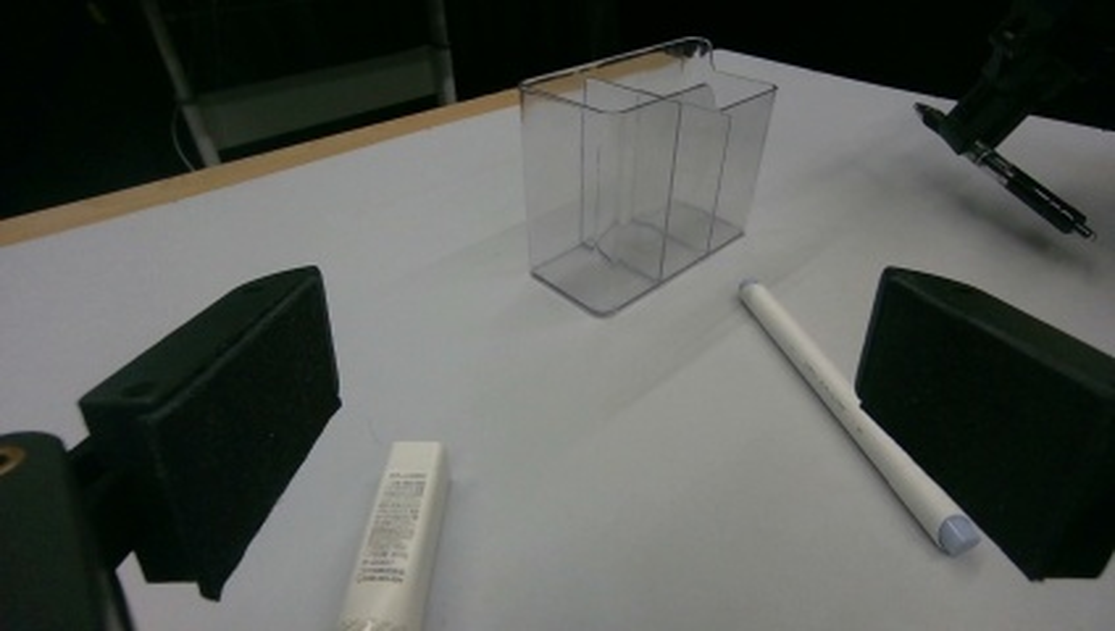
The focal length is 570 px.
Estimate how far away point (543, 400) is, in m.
0.242
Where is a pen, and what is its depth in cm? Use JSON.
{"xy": [1047, 203], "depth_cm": 31.6}
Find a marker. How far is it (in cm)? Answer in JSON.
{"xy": [950, 529], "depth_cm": 18.1}
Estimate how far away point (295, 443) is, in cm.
8.1
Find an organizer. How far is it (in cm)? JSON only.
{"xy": [645, 124], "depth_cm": 23.3}
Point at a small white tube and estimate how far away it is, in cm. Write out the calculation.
Pixel: (393, 571)
Edge pixels: (367, 532), (434, 544)
Size in pixels = sqrt((434 - 367)^2 + (544 - 532)^2) = 68 px
Real size ≈ 2.0 cm
Distance from the camera = focal length * real size / size in pixels = 570 * 2.0 / 68 = 16.8 cm
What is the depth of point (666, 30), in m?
1.187
